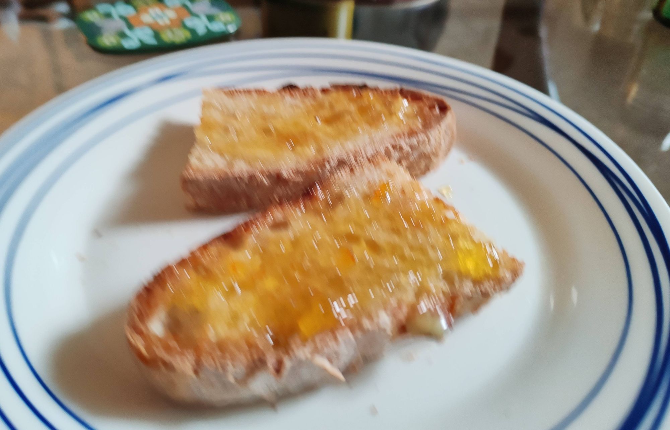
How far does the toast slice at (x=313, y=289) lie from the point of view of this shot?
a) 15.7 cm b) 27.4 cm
a)

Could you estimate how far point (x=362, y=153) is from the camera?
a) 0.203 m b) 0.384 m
a)

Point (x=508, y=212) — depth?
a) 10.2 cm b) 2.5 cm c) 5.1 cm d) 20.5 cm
d)

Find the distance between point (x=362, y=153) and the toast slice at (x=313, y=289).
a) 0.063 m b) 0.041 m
a)

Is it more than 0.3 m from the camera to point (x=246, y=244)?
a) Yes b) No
b)

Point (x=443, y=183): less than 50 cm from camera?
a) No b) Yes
b)

